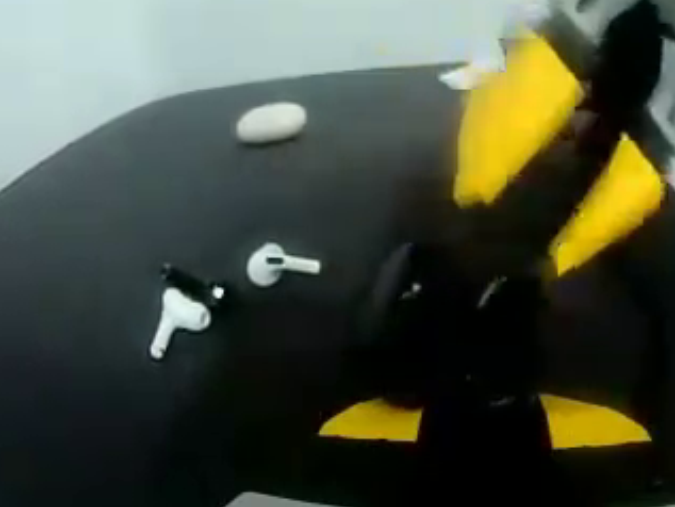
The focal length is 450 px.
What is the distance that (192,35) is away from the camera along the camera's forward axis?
2.204ft

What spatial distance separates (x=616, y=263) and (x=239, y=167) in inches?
10.75

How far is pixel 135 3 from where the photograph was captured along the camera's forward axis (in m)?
0.64

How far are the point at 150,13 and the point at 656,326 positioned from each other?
32.34 inches

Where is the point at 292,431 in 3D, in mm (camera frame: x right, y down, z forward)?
(-17, 55, 134)

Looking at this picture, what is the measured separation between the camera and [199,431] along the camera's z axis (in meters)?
0.14

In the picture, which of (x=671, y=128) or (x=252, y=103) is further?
(x=252, y=103)

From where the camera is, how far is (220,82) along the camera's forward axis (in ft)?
2.32

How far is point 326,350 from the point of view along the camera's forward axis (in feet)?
0.53

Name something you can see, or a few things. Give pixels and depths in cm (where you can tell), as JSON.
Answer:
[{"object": "white case", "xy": [271, 120], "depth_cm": 37.9}, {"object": "black table", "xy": [47, 386]}, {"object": "dark charging case", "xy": [420, 314]}]

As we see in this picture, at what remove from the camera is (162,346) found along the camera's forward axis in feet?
0.57

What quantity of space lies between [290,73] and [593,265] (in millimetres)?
610

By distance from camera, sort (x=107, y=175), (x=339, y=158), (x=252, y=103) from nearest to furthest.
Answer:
1. (x=339, y=158)
2. (x=107, y=175)
3. (x=252, y=103)

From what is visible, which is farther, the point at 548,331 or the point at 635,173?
the point at 548,331

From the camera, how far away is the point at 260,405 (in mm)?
145

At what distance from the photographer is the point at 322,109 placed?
453mm

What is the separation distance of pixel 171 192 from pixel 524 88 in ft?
0.94

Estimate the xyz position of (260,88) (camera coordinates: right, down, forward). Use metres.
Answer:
(-0.123, -0.231, 0.627)
